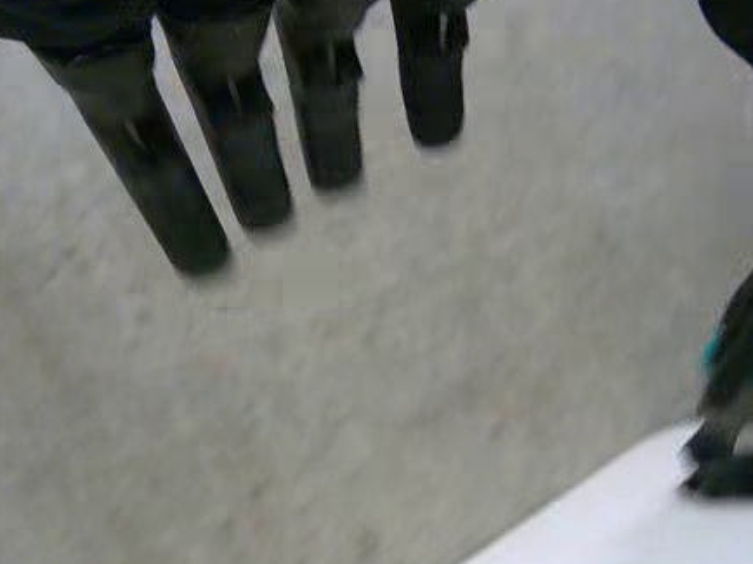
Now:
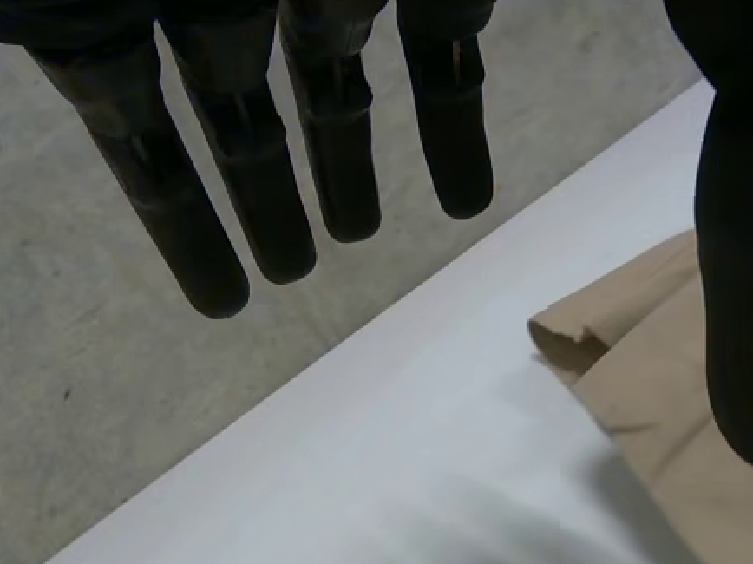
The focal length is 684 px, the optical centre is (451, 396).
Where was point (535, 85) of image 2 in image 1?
[444, 470]
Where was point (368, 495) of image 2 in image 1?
out of view
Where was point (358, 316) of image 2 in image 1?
out of view
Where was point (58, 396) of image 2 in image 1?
out of view
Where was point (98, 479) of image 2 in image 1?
out of view
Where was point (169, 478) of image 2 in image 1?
out of view
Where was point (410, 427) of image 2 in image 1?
out of view
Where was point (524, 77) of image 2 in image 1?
[434, 462]
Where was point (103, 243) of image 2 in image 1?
out of view
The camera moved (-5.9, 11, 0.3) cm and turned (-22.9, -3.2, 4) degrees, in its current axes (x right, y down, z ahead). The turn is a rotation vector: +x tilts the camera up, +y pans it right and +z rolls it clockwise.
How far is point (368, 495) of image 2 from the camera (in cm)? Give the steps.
In image 1: out of view, so can't triangulate
Estimated depth ≈ 34.4 cm
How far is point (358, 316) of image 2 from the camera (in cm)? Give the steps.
In image 1: out of view, so can't triangulate
Estimated depth ≈ 65.5 cm
